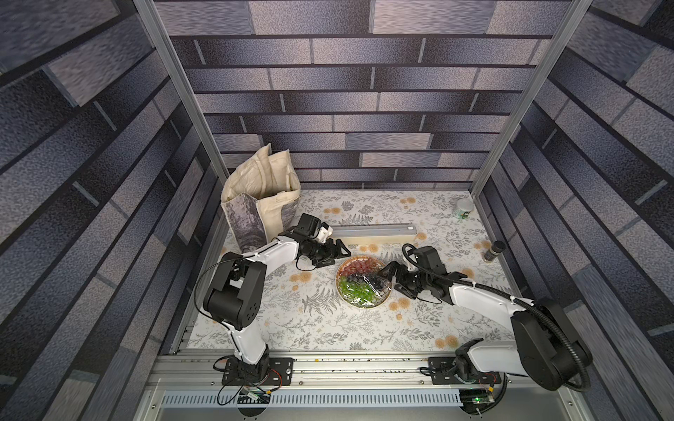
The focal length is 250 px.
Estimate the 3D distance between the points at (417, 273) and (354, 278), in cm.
23.0
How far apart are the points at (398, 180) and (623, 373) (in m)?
0.921
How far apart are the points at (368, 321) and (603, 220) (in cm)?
70.5
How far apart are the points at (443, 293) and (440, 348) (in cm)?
26.7
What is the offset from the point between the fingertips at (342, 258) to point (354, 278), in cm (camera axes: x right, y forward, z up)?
4.1, -1.5, -6.8
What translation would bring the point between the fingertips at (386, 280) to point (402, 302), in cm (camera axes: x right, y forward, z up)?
5.7, 0.8, -7.7
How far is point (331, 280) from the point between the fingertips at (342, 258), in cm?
9.9
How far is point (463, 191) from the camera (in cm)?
124.6
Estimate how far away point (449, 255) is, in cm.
101.2
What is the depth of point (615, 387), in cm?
63.1
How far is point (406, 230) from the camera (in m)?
1.022
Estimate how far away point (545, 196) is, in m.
0.840
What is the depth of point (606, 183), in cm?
64.4
